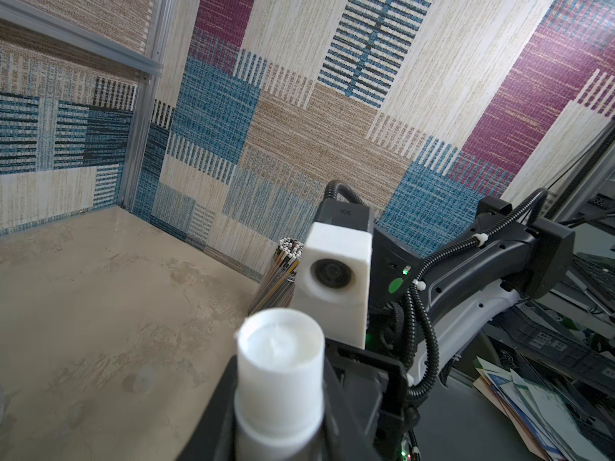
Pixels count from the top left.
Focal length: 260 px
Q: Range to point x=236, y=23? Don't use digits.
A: fifty-nine centimetres
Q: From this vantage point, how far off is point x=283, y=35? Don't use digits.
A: fifty-eight centimetres
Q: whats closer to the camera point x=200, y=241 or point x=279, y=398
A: point x=279, y=398
